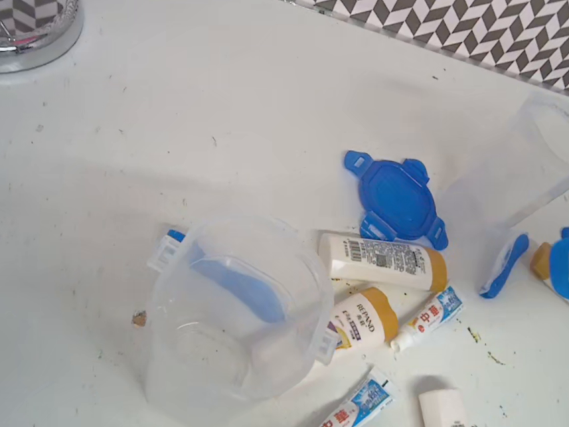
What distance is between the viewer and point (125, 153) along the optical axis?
0.379 m

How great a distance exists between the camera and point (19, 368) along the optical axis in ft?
0.927

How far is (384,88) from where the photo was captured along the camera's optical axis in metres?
0.527

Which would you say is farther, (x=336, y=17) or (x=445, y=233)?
(x=336, y=17)

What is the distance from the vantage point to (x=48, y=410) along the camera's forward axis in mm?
277

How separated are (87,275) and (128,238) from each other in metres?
0.039

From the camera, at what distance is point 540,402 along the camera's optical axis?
1.311ft

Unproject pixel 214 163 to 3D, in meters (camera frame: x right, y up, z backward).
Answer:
(-0.060, 0.041, -0.406)

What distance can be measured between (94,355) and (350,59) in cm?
40.5

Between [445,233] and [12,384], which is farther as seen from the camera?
[445,233]

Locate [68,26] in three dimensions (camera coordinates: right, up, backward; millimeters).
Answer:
(-187, 152, -402)

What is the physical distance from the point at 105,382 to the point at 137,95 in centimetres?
23.3

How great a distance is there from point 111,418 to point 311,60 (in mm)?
387

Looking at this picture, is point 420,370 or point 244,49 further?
point 244,49

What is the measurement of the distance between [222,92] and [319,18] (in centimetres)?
18.8

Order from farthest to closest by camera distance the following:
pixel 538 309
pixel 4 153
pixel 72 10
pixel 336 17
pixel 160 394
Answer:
pixel 336 17 > pixel 538 309 > pixel 72 10 > pixel 4 153 > pixel 160 394

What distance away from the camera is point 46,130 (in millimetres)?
365

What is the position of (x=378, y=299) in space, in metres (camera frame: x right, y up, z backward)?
(0.079, -0.067, -0.366)

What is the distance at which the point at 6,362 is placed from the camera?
28.2 centimetres

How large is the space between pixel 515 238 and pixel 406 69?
0.770 feet

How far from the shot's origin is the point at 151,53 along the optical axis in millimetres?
434

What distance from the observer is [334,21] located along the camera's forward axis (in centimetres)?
55.8

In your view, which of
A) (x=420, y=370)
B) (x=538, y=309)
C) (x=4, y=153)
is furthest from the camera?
(x=538, y=309)
